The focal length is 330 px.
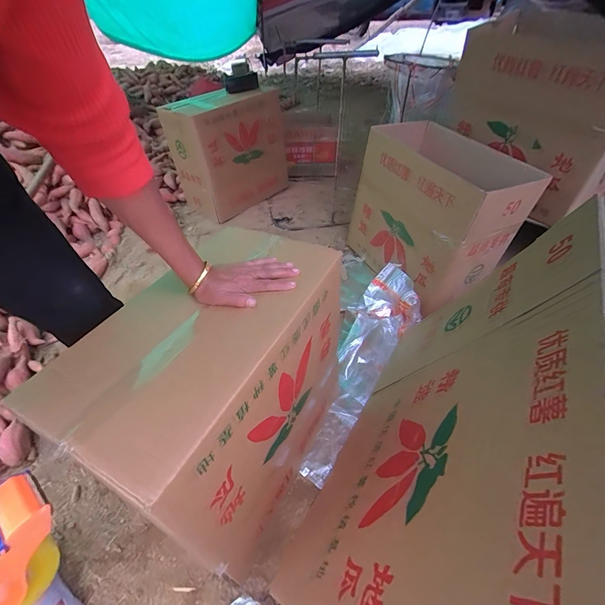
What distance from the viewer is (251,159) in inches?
59.83

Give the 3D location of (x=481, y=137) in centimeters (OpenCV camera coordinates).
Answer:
(61.9, -57.0, 112.8)

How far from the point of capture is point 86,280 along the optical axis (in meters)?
0.531

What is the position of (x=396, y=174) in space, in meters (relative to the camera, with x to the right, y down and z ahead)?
(0.296, -0.404, 1.030)

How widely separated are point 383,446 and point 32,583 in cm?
52.4

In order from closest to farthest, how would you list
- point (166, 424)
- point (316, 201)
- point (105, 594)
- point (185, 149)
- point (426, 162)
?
point (166, 424)
point (105, 594)
point (426, 162)
point (185, 149)
point (316, 201)

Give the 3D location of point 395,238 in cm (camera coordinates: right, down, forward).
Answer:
(32.0, -22.1, 112.5)

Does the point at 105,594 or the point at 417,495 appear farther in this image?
the point at 105,594

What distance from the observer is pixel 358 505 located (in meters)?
0.547

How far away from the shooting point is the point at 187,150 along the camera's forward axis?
1.387 m

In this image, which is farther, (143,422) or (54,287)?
(54,287)

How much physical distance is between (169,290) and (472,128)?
1.166m

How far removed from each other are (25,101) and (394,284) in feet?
3.133

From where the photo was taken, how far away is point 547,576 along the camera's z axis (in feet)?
0.803

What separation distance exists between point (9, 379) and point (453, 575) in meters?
1.140

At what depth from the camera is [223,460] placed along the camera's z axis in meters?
0.412

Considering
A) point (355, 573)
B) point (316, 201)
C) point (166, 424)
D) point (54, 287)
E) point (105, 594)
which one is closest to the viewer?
point (166, 424)

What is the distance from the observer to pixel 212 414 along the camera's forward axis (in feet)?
1.264

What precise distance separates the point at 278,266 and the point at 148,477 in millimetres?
370

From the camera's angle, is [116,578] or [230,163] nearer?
[116,578]

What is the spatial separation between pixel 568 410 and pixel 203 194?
59.60 inches

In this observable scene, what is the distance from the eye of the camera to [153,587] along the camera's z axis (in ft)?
2.048

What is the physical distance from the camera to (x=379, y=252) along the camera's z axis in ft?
4.003
